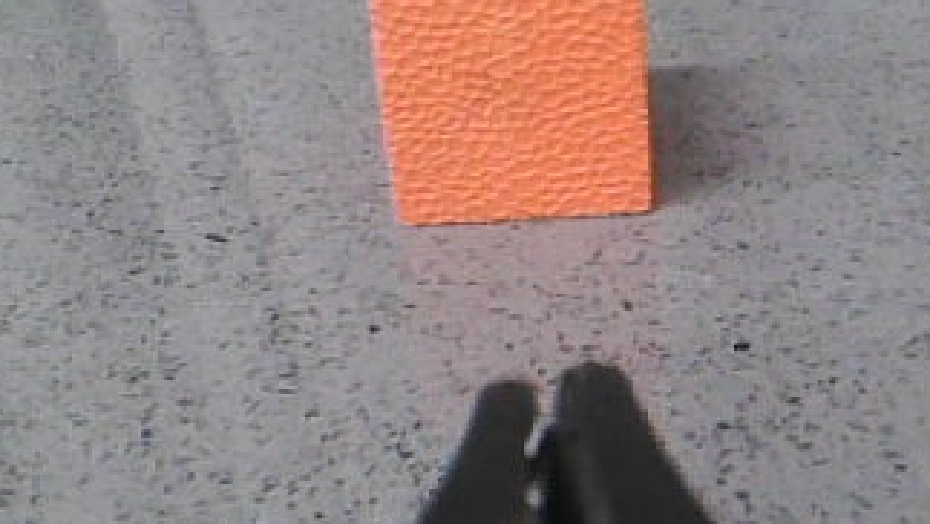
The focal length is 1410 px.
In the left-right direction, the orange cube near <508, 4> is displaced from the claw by 1.3 centimeters left.
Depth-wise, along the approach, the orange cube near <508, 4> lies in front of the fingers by 19.2 centimeters.
